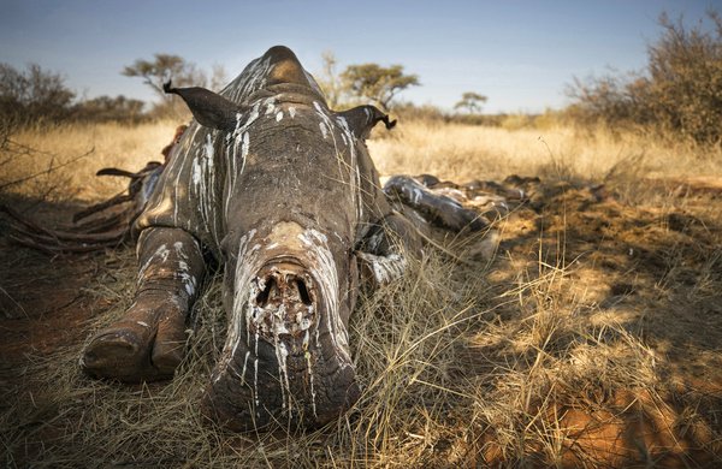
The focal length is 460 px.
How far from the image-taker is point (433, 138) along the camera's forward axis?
12500 mm

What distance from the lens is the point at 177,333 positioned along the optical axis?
2.36 m

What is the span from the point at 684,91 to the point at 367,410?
40.0 feet

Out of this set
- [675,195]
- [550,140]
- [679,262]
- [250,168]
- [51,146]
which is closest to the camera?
[250,168]

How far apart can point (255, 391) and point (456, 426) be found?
3.00 feet

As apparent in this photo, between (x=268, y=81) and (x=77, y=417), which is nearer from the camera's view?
(x=77, y=417)

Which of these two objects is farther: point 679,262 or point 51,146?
point 51,146

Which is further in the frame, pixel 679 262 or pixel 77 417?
pixel 679 262

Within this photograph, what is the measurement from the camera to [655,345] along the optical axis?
2.70 meters

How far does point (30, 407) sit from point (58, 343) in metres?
0.73

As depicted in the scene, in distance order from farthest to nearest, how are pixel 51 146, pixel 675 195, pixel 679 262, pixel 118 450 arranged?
1. pixel 51 146
2. pixel 675 195
3. pixel 679 262
4. pixel 118 450

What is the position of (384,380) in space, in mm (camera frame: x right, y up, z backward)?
(108, -675, -2125)

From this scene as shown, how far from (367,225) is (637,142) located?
1048 centimetres

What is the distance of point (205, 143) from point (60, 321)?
1.55 metres

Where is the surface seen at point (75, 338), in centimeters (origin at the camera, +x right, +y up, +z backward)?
(-178, -65, -286)

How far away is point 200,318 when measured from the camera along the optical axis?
2691 mm

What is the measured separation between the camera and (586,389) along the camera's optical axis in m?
2.20

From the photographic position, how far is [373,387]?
217 centimetres

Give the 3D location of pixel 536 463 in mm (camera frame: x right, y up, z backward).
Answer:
(681, -891, -1789)

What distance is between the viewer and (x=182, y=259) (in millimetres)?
2816

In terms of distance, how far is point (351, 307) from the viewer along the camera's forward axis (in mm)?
2322

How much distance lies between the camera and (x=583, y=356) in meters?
2.42

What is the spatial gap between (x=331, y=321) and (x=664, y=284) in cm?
307
